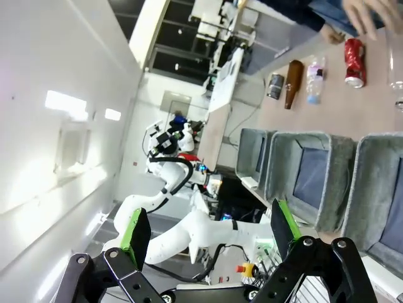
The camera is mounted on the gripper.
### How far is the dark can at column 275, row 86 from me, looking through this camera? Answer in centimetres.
94.7cm from the camera.

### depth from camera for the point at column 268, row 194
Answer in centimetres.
Its depth is about 69.9cm.

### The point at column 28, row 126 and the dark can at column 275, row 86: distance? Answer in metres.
Close to 2.049m.

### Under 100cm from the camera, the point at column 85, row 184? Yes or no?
no

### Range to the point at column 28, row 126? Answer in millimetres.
1685mm.

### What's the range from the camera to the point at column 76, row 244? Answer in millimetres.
3220mm or so.

